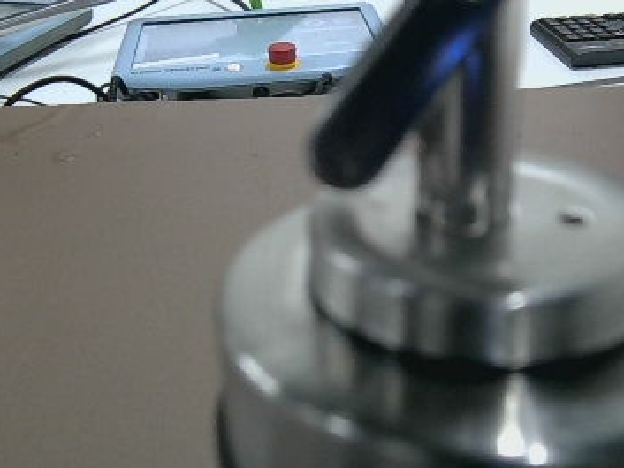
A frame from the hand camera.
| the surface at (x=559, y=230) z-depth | 6.3 in |
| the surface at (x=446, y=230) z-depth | 6.3 in |
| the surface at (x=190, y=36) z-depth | 37.1 in |
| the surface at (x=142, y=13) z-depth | 43.6 in |
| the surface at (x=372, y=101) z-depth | 5.4 in |
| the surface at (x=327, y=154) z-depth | 5.5 in |
